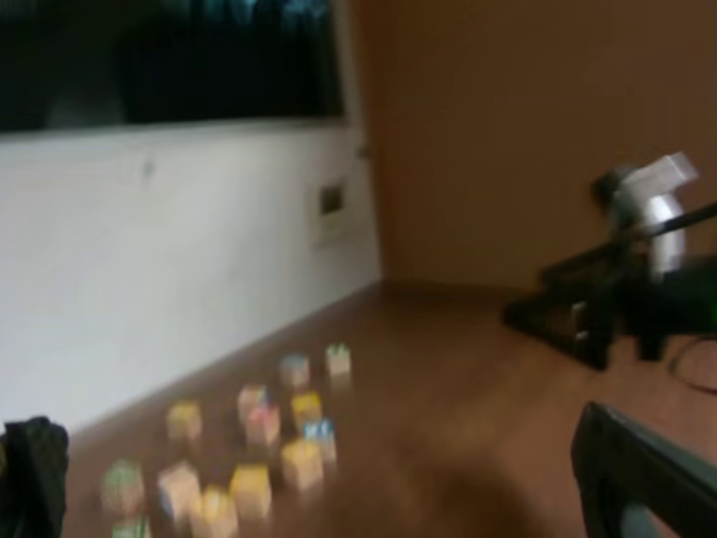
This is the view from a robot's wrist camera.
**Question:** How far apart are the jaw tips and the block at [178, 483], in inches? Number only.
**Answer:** 17.4

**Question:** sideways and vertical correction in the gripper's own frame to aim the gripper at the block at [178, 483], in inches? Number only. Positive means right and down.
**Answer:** -4.9, 13.0

